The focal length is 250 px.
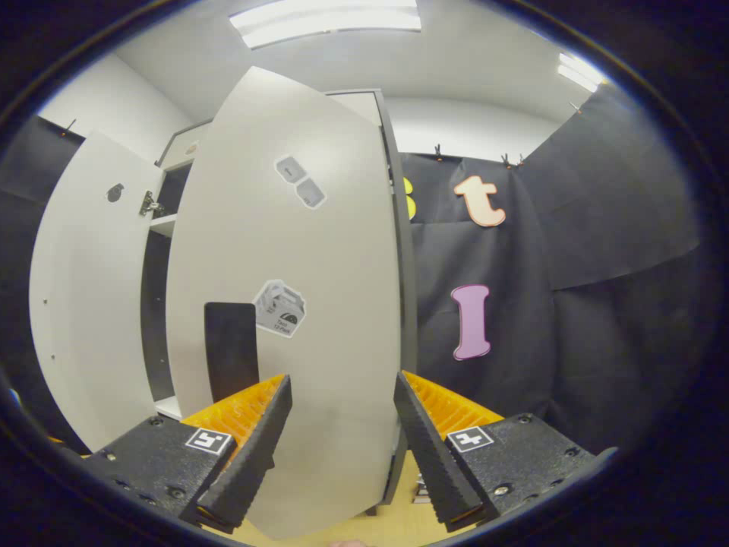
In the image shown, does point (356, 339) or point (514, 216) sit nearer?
point (356, 339)

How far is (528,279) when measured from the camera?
31.75 inches

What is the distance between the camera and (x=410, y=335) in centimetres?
29.5

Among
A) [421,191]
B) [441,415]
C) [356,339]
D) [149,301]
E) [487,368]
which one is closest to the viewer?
[441,415]

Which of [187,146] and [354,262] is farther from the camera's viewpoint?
[187,146]

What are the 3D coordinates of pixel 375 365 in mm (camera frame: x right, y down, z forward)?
(15, 123, 271)

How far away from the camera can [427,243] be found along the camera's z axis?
0.846m

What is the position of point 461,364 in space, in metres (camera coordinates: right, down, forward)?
(0.351, 0.357, 0.758)

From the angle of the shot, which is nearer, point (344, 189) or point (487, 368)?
point (344, 189)

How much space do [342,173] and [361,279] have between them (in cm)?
16.3

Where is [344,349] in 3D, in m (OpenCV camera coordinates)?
(-0.022, 0.098, 0.265)

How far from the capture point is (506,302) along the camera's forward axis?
2.630 ft

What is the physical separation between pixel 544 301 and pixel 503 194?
0.539m

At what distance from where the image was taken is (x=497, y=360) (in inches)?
30.11

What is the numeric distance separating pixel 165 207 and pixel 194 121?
1.697m

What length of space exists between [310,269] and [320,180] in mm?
133

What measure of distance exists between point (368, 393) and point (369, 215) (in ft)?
0.826

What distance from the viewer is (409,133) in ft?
3.558

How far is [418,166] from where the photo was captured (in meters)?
0.990

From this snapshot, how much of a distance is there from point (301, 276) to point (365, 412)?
20.8 cm

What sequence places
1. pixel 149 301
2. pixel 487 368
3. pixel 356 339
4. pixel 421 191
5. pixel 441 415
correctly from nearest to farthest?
pixel 441 415, pixel 356 339, pixel 149 301, pixel 487 368, pixel 421 191

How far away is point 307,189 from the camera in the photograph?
0.922 ft

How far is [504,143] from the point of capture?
1.020m
